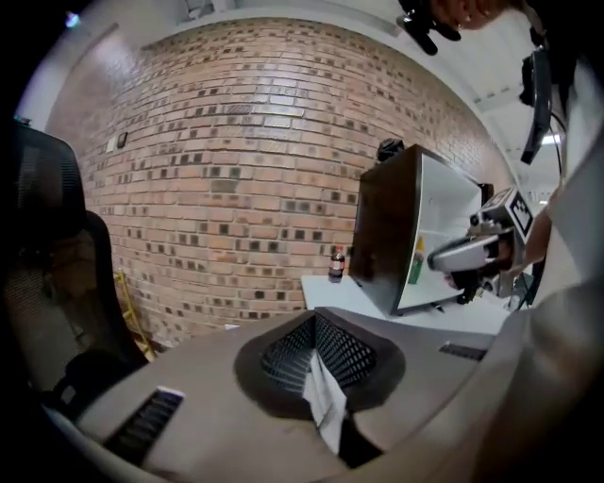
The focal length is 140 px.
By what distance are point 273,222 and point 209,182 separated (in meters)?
0.33

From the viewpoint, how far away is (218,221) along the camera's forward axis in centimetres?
53.3

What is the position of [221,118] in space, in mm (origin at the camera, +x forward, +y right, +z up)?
(454, -397, 522)

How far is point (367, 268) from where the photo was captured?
0.50 meters

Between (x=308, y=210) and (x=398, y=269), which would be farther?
(x=308, y=210)

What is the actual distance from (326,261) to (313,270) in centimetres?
6.8

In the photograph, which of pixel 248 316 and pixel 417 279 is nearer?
pixel 417 279

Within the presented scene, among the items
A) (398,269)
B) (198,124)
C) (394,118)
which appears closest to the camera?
(398,269)

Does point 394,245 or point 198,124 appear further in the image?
point 198,124

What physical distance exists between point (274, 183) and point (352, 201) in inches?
13.72

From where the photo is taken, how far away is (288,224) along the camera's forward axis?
1.926 feet

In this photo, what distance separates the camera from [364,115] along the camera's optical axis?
0.55m

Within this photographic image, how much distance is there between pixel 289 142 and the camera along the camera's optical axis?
52.8 centimetres

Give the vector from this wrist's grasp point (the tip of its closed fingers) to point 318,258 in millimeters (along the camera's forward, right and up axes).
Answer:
(524, 24, -47)

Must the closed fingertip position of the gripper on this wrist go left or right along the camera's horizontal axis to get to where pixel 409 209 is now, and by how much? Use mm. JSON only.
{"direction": "right", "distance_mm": 235}

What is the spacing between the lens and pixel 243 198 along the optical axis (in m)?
0.54

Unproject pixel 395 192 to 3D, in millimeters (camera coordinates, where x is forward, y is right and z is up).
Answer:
(367, 243, 127)

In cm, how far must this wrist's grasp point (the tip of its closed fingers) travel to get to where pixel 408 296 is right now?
39.9

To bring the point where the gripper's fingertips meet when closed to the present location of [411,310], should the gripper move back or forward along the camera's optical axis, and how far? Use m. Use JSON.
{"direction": "forward", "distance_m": 0.231}

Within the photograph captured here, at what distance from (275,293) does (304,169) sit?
571 mm

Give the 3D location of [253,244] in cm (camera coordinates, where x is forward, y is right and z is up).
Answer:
(57.5, -24.6, -3.4)

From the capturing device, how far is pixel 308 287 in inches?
20.85

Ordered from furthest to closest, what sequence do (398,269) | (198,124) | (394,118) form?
(394,118)
(198,124)
(398,269)

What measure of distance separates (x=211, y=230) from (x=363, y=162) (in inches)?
29.15

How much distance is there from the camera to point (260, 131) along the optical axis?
498 millimetres

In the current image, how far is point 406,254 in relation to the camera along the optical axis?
0.31 meters

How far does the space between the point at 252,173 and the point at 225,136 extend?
0.711 ft
